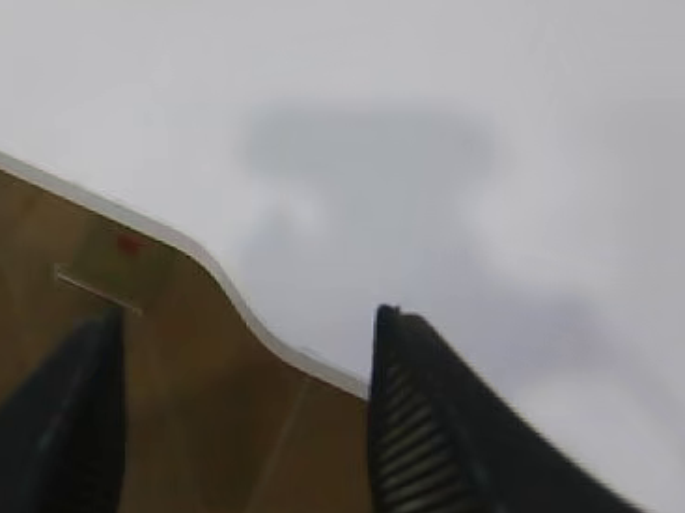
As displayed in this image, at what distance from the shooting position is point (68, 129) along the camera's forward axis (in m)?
0.363

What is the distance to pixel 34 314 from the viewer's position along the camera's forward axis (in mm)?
1155

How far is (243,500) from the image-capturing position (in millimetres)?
1094

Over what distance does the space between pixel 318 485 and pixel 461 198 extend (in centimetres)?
80.0

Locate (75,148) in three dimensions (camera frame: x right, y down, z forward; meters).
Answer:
(-0.108, -0.044, 0.360)

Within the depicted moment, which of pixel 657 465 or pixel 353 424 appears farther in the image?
pixel 353 424

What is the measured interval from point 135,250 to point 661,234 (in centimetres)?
93.4

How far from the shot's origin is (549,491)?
0.082 m

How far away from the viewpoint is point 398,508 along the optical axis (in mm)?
110

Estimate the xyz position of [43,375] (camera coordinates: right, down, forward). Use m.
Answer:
(-0.032, 0.013, 0.098)

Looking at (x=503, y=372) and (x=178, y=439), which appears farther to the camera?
(x=178, y=439)

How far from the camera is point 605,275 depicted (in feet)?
1.221

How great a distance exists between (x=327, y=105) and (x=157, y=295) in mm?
851

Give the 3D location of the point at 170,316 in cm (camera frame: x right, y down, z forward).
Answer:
(-22.3, 7.8, 118.4)

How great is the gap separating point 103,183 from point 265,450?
0.811 metres

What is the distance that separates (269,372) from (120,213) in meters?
0.828

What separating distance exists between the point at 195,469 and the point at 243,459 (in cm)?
5.9

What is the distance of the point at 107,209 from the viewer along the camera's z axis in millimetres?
359

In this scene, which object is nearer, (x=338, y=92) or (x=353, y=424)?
(x=338, y=92)

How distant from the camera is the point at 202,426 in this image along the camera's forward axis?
3.686ft

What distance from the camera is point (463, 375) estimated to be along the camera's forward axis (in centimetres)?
10.3
